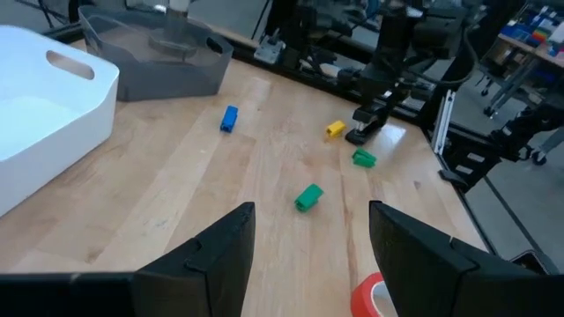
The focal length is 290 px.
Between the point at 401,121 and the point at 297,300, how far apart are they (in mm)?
552

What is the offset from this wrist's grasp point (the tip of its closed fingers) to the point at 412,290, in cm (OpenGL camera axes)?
(2.5, -1.6, 3.3)

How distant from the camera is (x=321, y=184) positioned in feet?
1.329

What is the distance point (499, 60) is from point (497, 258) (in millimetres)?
5768

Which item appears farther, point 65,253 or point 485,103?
point 485,103

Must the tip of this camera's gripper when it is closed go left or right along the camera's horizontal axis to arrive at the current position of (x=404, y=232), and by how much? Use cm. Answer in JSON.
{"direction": "right", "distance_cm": 2.4}

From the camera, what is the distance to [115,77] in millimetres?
303

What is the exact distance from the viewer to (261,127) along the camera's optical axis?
18.46 inches

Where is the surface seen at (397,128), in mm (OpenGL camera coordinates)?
(258, 76, -652)

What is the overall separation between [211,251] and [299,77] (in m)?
0.637

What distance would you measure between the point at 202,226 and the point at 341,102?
0.471 metres

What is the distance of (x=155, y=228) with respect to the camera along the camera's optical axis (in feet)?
0.893

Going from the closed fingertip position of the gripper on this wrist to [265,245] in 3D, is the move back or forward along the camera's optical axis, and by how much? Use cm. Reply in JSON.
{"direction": "forward", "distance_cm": 18.8}

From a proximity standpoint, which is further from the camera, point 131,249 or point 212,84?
point 212,84

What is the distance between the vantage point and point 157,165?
33.3cm

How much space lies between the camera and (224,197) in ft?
1.080

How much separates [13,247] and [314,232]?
0.889 ft

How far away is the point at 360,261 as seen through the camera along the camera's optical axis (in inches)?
12.66

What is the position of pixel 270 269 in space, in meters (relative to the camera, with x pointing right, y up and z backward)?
(-0.013, -0.106, -0.278)

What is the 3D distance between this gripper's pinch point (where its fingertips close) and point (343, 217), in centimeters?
27.1

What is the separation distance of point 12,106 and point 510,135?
0.962 m

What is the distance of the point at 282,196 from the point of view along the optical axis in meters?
0.361

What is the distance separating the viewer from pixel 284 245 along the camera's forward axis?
30.5 centimetres

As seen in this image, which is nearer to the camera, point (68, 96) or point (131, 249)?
point (131, 249)

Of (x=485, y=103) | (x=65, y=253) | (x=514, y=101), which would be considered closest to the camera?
(x=65, y=253)

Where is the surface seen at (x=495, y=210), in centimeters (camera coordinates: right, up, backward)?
(171.3, -40.2, -228.8)

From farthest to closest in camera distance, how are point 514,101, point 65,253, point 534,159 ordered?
point 514,101 → point 534,159 → point 65,253
